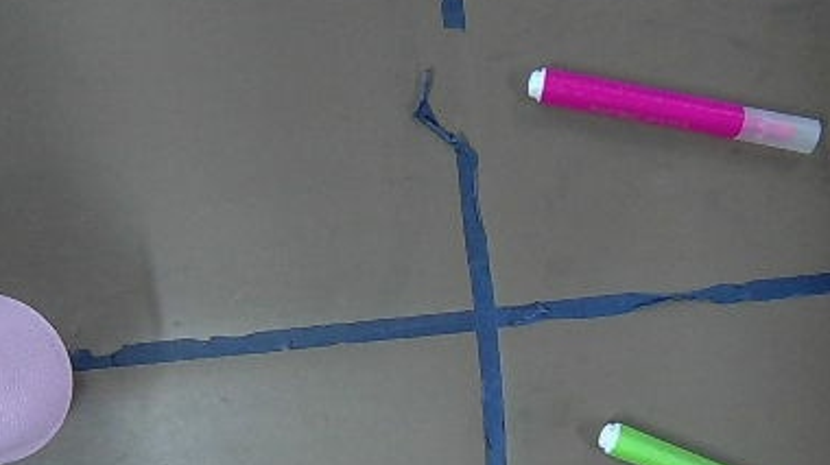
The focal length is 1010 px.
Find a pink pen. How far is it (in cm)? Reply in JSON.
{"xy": [551, 86], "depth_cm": 45.9}
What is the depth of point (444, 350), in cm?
48.2
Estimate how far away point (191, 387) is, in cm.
48.5
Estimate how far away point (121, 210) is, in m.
0.475
